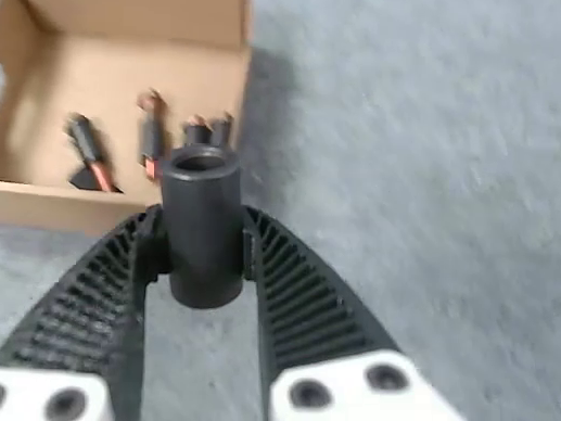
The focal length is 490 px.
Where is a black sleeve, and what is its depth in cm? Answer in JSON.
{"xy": [201, 215], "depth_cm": 12.0}
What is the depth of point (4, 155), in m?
0.365
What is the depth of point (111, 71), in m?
0.405
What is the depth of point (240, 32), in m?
0.388
